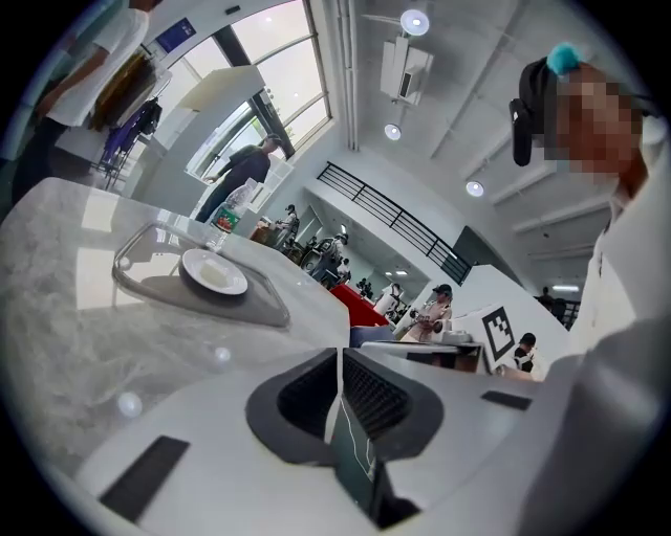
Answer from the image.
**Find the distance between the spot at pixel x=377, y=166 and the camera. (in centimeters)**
493.0 cm

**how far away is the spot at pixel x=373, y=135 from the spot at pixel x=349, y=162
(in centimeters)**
144.4 cm

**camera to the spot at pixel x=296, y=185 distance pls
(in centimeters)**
453.4 cm

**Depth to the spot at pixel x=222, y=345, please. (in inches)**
7.1 in

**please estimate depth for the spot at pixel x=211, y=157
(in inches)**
85.7 in

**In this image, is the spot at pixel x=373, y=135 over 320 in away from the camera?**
no

